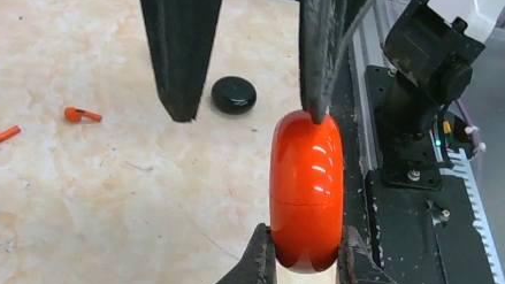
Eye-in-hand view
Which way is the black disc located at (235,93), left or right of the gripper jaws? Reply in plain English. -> To line up with the black disc located at (235,93), the gripper must shift left.
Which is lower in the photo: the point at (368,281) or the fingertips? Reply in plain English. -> The point at (368,281) is lower in the photo.
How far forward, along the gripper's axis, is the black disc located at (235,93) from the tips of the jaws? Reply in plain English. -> To be level with the black disc located at (235,93), the gripper must still advance 297 mm.
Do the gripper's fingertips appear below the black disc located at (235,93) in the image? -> Yes.
